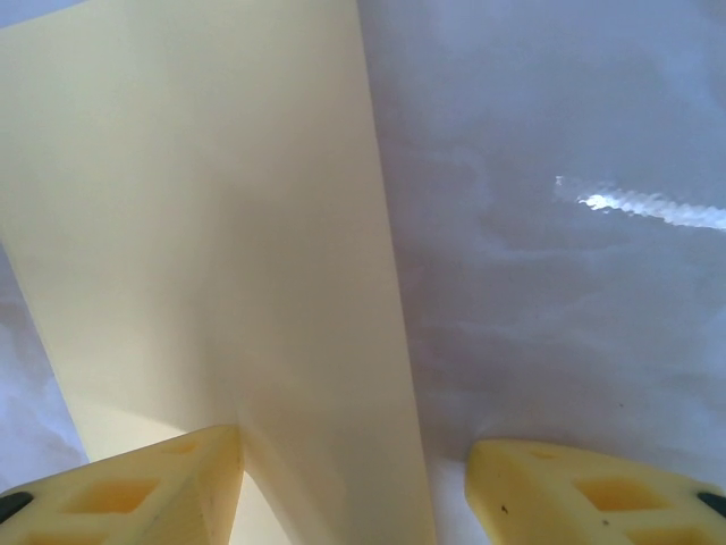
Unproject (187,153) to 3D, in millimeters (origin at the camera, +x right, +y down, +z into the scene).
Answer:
(-28, -20, 71)

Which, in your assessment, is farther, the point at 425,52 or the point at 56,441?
the point at 56,441

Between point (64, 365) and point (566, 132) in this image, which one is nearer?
point (566, 132)

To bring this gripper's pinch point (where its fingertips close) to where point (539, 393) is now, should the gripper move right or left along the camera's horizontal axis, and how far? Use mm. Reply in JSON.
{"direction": "right", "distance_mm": 29}

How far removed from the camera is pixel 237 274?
76 mm

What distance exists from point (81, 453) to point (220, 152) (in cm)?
7.7

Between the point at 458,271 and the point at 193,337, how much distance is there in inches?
1.95

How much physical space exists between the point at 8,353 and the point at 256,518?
0.063 m

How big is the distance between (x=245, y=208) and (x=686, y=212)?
0.066 meters

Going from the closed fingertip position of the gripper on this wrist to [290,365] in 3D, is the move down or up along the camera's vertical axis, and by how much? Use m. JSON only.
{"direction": "up", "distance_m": 0.020}

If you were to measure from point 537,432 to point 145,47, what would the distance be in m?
0.089

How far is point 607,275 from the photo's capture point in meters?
0.067

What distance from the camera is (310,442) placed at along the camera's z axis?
8.5 centimetres

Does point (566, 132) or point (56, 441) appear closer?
point (566, 132)

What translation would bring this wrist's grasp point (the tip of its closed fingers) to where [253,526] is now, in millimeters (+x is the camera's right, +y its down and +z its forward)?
(-24, 18, 2)

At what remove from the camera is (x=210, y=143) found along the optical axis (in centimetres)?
7.0

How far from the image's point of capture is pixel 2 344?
0.093 metres

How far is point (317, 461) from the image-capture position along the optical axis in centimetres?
8.6

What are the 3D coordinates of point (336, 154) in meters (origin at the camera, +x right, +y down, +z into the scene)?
(-0.004, -0.018, 0.067)

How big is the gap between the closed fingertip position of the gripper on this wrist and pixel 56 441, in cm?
7.0

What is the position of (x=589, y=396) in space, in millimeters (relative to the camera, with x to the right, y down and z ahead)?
(37, 20, 73)

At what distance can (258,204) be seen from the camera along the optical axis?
0.072m

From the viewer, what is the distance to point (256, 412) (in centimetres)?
8.5

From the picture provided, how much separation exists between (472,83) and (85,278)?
75 millimetres

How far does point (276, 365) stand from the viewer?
0.081 meters
